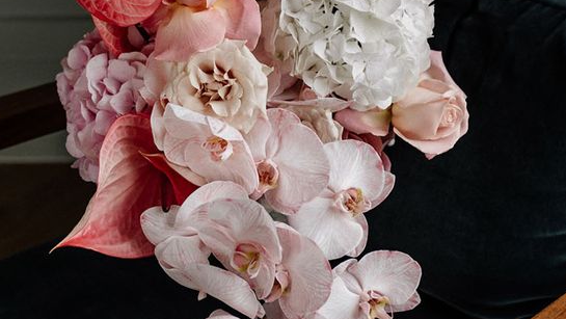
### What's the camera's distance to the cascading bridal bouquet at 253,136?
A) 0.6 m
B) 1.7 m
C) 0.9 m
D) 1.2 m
D

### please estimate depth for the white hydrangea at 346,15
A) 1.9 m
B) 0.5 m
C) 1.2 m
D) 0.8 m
C

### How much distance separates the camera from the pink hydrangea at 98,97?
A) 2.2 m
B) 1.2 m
B

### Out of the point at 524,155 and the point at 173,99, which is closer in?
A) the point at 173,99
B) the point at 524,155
A

